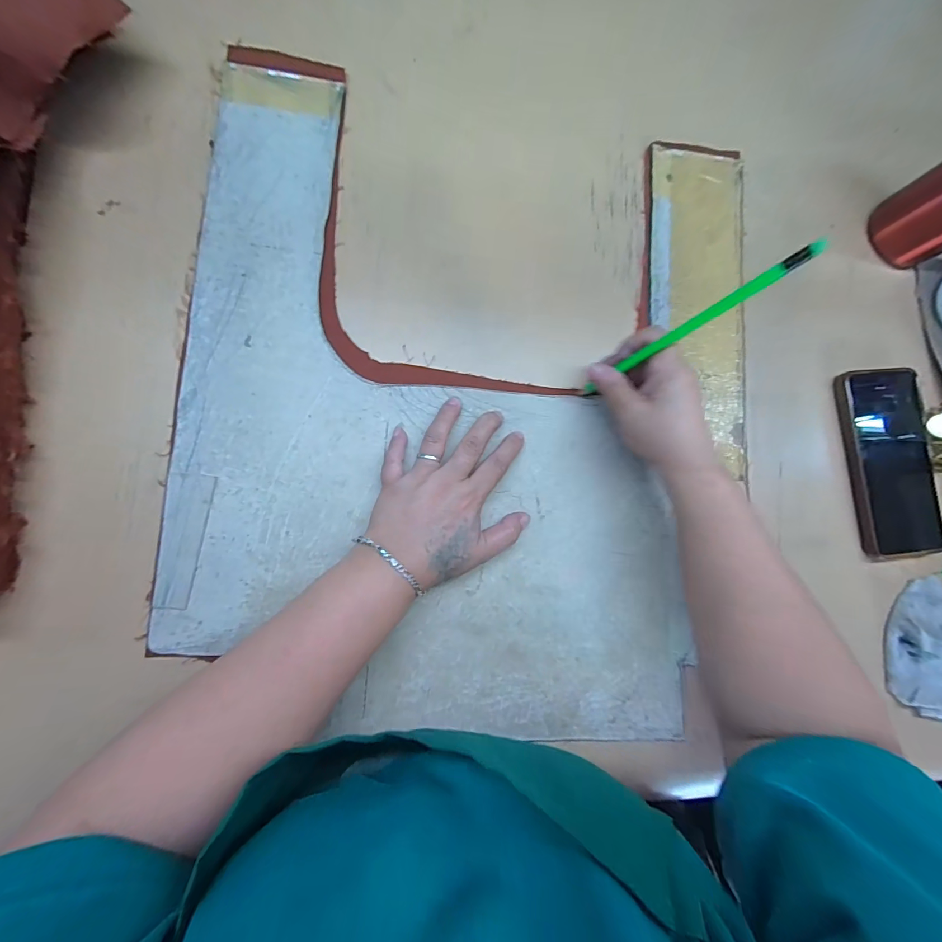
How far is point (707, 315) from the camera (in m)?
0.266
